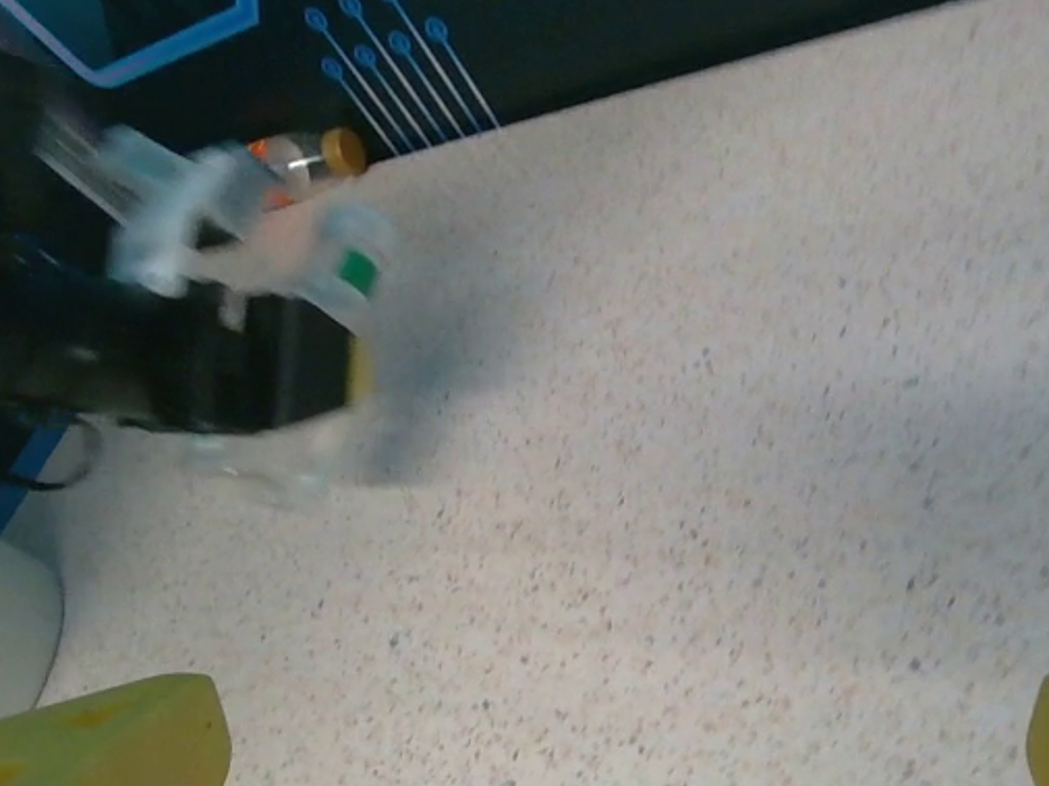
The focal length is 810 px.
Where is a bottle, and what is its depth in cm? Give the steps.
Pixel: (307, 160)
Edge pixels: (302, 134), (318, 190)
Size in the image = √((318 - 302)² + (190 - 134)²) = 58 px
Physical size ≈ 4.9 cm
Distance from the camera = focal length · physical size / size in the image = 810 · 4.9 / 58 = 68.4 cm
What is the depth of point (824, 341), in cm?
40.1
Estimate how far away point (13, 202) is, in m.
0.275
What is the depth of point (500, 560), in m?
0.414
